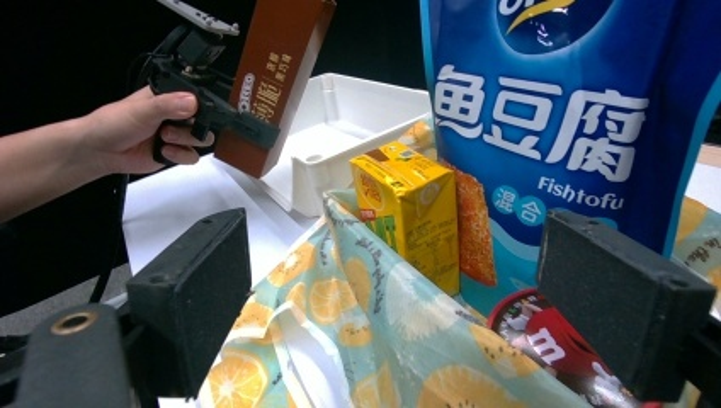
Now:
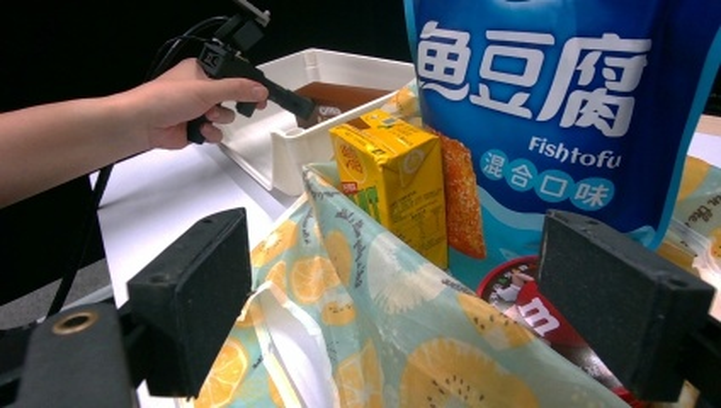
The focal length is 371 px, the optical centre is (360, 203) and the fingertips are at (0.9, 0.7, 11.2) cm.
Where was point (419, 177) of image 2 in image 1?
[434, 208]
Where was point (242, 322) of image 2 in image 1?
[261, 339]
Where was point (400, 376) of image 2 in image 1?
[416, 399]
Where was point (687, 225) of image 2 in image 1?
[687, 264]
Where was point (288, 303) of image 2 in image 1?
[307, 323]
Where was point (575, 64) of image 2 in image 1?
[580, 114]
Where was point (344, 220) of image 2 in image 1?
[364, 248]
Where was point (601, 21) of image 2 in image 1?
[604, 77]
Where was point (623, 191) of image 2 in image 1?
[625, 230]
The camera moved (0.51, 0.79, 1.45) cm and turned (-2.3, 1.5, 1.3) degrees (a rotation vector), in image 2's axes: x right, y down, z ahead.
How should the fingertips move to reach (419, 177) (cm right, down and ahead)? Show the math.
Same point in image 1: (434, 208)
Lens distortion: small
Without the rotation = (434, 208) rotated by (2.3, -1.5, -1.3) degrees = (424, 192)
Disparity in y = 192 - 177 = 15 px
Pixels from centre = 192 - 203 = -11 px
Depth = (focal length * move down - pixels from centre * move ahead) / disparity = (371 * 0.79 - (-11) * 1.45) / 15 = (293.09 - (-15.95)) / 15 = 309.04 / 15 = 20.6 cm
Right of the camera = (x - centre x) * depth / focal length = (419 - 360) * 20.6 / 371 = 3.3 cm
Down from the camera = (y - centre y) * depth / focal length = (177 - 203) * 20.6 / 371 = -1.4 cm
Offset = (right, down, depth) - fingertips = (3.3, -1.4, 20.6) - (0.9, 0.7, 11.2) = (2.4, -2.1, 9.4) cm
Is that point where the fingertips would close? no
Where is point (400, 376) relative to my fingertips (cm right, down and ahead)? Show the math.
Same point in image 1: (416, 399)
Lens distortion: small
Without the rotation = (416, 399) rotated by (2.3, -1.5, -1.3) degrees = (409, 378)
Disparity in x = 409 - 400 = 9 px, too small to triangulate
Depth ~ 13.4 cm
Right of the camera = (x - centre x) * depth / focal length = (400 - 360) * 13.4 / 371 = 1.4 cm
Down from the camera = (y - centre y) * depth / focal length = (376 - 203) * 13.4 / 371 = 6.2 cm
Offset = (right, down, depth) - fingertips = (1.4, 6.2, 13.4) - (0.9, 0.7, 11.2) = (0.5, 5.5, 2.2) cm
Is that point where the fingertips would close? no
